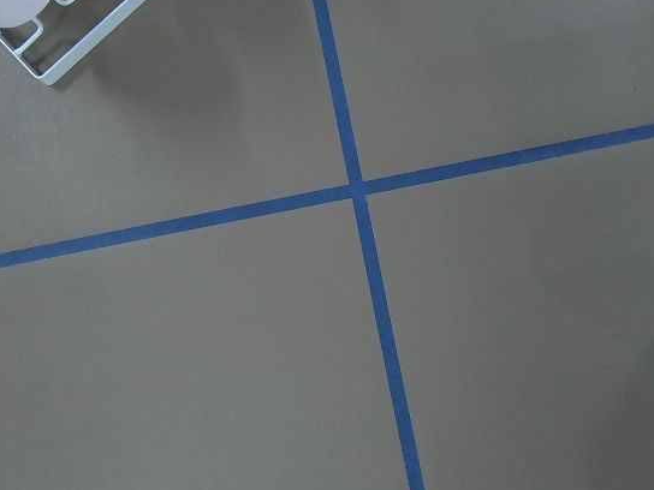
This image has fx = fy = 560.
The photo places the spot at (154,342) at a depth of 39 cm.
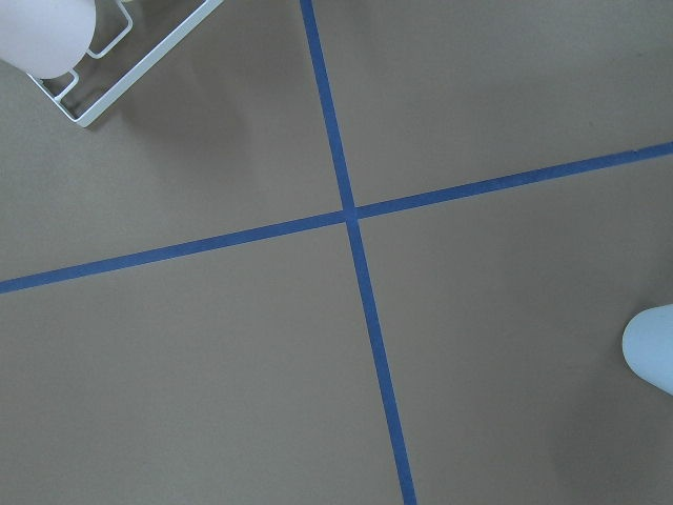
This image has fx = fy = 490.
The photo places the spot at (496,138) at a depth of 40 cm.
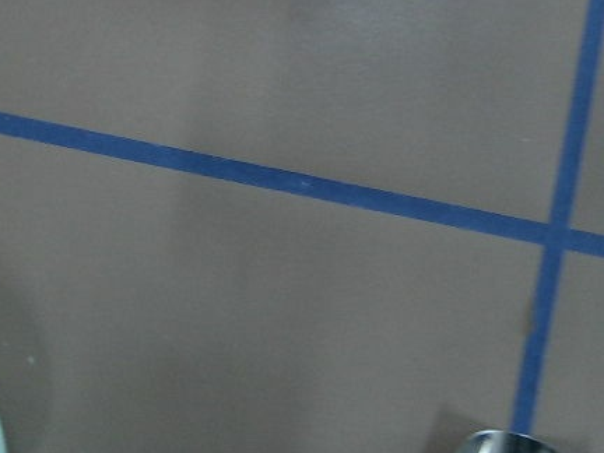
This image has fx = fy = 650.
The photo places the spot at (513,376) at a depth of 29 cm.
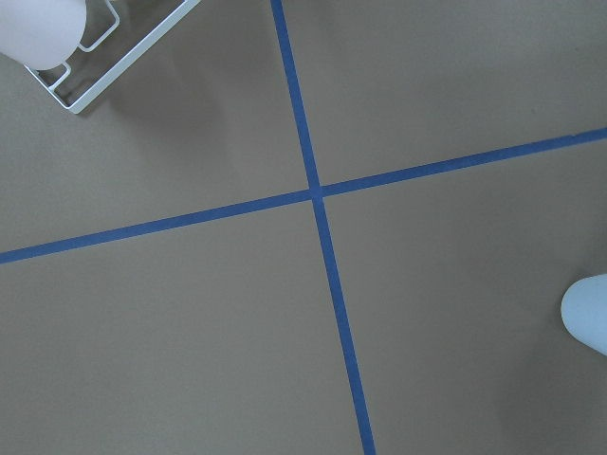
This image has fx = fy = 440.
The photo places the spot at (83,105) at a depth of 41 cm.
